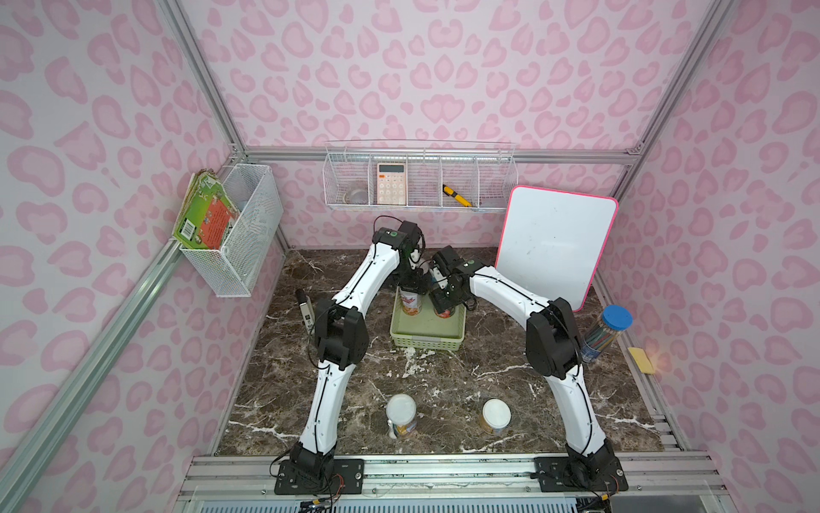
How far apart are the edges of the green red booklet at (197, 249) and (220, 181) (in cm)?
17.5
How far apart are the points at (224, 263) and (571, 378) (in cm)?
77.2
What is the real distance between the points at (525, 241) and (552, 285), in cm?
15.0
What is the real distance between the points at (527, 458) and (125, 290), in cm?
94.3
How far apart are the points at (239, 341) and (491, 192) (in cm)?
92.1
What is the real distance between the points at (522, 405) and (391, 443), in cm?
35.7
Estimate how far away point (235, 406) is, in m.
0.86
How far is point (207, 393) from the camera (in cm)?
84.0
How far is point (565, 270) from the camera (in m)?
0.92
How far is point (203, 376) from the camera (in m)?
0.82
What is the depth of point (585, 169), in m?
1.03
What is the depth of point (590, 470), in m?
0.65
